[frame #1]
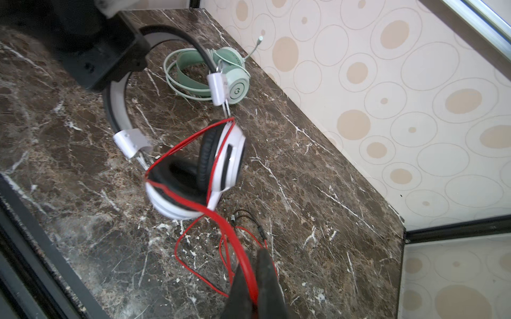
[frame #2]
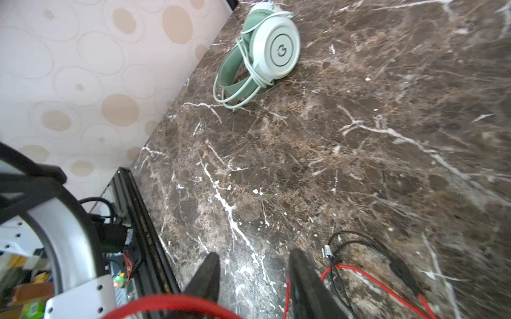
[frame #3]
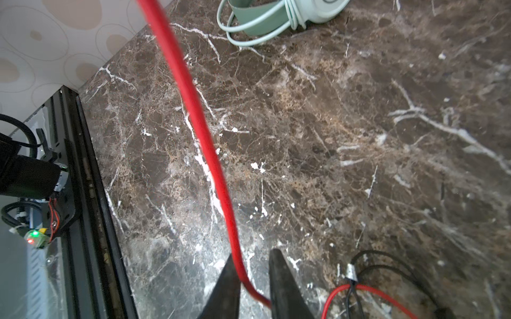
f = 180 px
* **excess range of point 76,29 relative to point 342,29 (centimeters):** 17.8
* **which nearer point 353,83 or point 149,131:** point 353,83
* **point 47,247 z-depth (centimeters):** 29.2
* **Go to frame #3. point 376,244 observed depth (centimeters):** 16.9
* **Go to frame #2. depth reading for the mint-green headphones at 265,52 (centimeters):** 32.8
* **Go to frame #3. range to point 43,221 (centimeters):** 31.0
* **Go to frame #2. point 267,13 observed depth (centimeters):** 35.0
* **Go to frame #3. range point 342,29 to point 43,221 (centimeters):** 57.4
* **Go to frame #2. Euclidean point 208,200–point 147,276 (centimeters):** 20.4
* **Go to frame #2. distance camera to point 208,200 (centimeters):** 37.2
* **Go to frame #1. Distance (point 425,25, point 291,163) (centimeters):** 43.5
